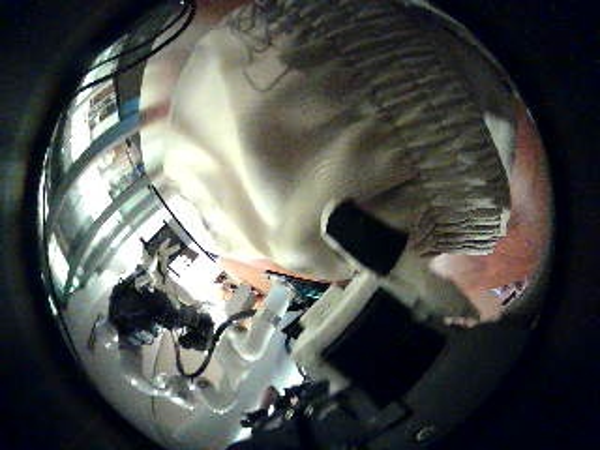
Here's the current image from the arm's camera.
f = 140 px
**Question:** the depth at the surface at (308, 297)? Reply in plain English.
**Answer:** I'd say 52 cm.

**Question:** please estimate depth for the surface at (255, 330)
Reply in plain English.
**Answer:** The depth is 40 cm.

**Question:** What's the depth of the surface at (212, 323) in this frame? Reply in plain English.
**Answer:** Roughly 21 cm from the viewpoint.

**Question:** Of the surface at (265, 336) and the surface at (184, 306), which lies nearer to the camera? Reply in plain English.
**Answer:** The surface at (184, 306).

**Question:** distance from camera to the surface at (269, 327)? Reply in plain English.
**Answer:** Somewhere near 42 cm.

